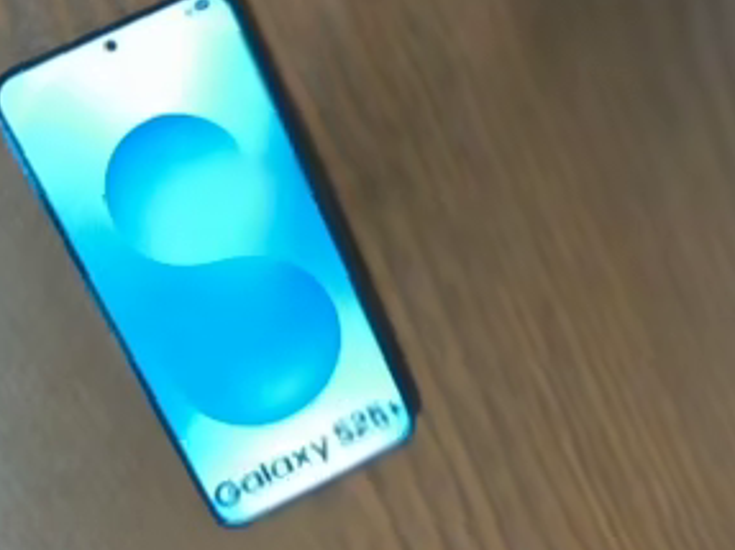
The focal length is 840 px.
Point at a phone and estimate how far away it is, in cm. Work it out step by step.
Pixel: (147, 118)
Endpoints: (106, 31), (330, 480)
Size in the image = sqrt((330 - 106)^2 + (480 - 31)^2) = 502 px
Actual size: about 15.9 cm
Depth = focal length * actual size / size in the image = 840 * 15.9 / 502 = 26.6 cm
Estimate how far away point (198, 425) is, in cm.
26.9
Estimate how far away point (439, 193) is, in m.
0.28
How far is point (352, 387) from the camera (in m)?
0.28
